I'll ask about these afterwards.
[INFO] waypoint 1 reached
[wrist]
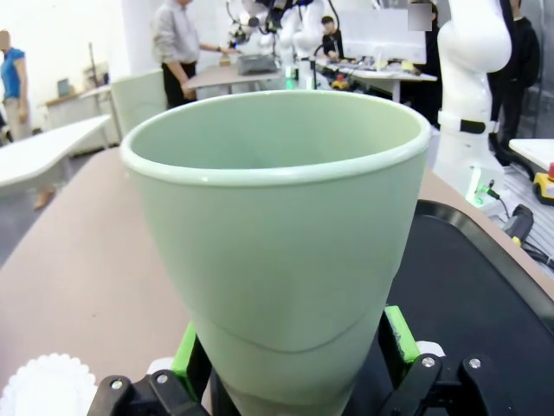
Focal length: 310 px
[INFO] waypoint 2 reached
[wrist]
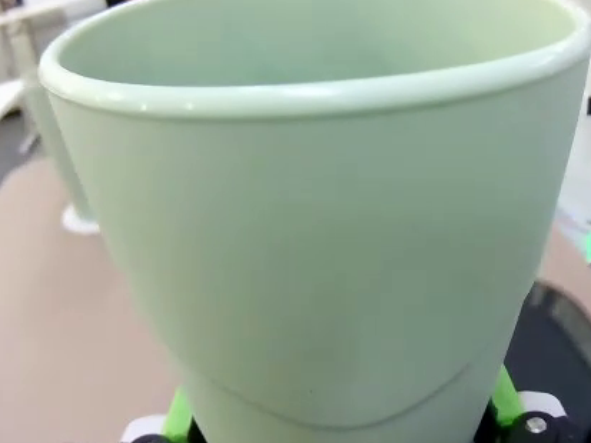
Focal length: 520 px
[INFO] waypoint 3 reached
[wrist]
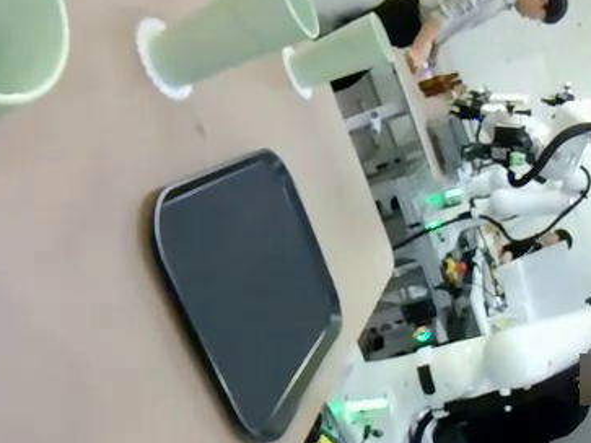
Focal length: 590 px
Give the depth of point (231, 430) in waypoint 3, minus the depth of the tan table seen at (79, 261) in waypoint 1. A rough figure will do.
0.22 meters
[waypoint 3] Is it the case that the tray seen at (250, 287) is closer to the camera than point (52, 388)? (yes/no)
No
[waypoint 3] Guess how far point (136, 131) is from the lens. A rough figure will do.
0.54 meters
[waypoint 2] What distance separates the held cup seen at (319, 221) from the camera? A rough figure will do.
0.05 meters
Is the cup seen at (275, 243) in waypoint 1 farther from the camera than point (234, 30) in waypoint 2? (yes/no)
No
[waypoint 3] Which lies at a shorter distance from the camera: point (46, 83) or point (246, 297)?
Point (46, 83)
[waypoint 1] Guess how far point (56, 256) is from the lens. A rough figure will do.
0.30 meters
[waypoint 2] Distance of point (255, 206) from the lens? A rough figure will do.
0.05 meters
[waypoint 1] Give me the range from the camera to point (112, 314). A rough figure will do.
0.23 meters
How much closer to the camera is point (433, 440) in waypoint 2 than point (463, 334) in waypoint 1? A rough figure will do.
0.10 meters
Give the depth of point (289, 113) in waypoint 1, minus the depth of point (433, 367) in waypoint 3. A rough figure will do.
-0.91 meters
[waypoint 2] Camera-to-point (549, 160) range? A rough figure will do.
0.06 meters
